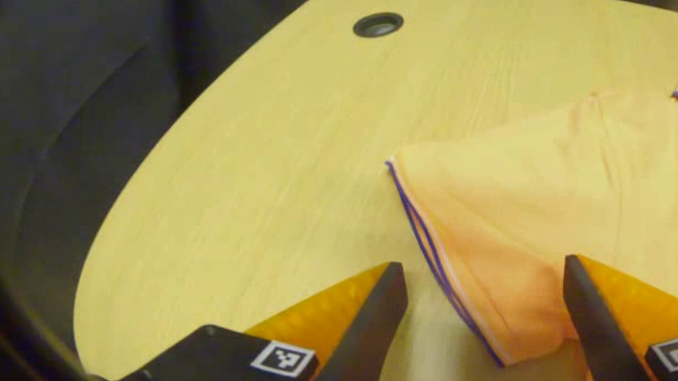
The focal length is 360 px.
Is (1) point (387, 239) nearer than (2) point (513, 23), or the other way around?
(1) point (387, 239)

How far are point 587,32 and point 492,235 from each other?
27.3 centimetres

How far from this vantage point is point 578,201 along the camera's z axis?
0.177m

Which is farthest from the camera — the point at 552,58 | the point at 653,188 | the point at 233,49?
the point at 233,49

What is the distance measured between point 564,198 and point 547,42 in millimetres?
198

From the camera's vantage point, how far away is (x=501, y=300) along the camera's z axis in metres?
0.164

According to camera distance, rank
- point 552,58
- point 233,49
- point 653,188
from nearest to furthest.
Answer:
point 653,188 → point 552,58 → point 233,49

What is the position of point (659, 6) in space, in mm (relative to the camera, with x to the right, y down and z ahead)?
(385, -257, 238)

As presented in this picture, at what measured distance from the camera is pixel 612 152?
182 millimetres

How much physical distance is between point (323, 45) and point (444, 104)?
172 mm

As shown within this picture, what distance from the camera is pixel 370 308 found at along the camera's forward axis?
0.420ft

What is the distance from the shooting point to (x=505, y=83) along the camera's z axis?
250 millimetres

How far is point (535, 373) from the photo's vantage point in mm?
139

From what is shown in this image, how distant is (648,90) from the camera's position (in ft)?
0.630

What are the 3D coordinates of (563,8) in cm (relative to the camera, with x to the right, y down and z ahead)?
(24.2, -23.4, 28.4)

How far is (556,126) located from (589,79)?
7.6 cm

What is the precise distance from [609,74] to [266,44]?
0.378m

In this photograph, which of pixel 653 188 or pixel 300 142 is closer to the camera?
pixel 653 188

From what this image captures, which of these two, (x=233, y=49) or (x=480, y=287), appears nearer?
(x=480, y=287)

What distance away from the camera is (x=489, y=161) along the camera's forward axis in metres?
0.215

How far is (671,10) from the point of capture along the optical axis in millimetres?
231

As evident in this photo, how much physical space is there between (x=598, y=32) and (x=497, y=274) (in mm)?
302

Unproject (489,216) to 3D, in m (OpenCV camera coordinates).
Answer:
(0.087, 0.019, 0.194)
